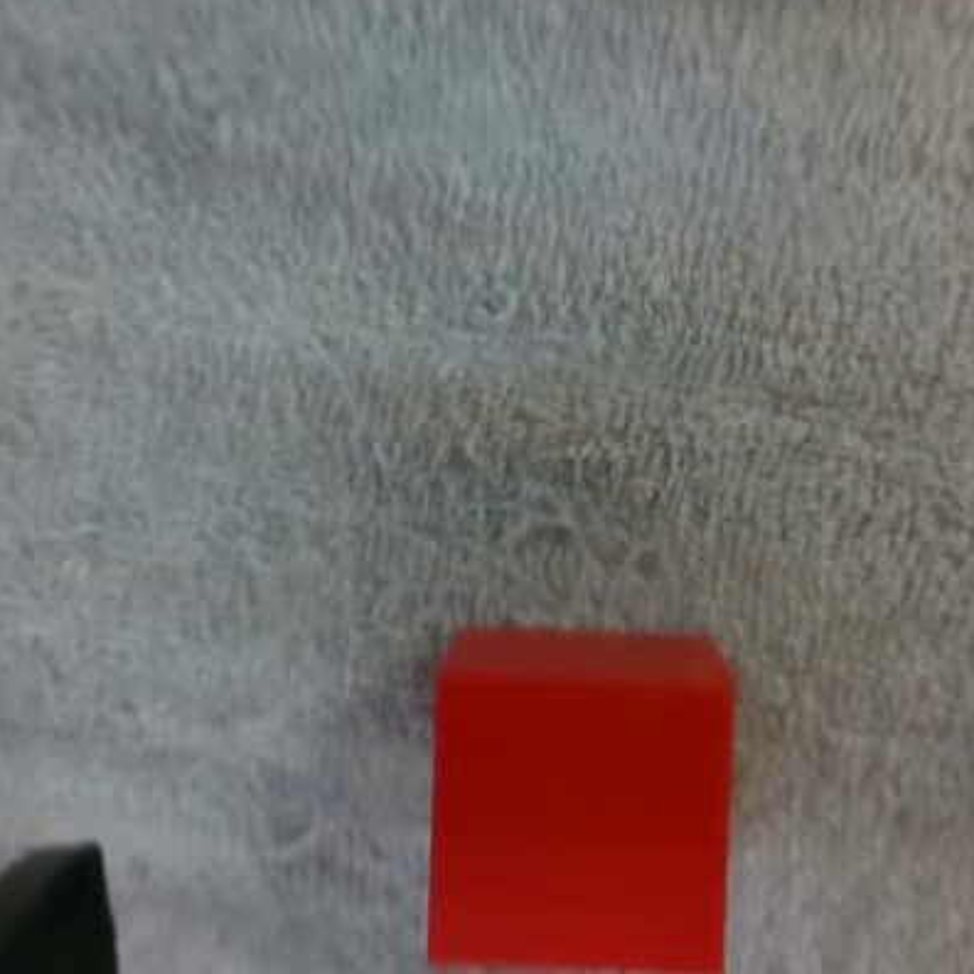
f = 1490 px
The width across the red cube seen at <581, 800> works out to 1.5 inches.
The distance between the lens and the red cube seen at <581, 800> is 7.7 inches.
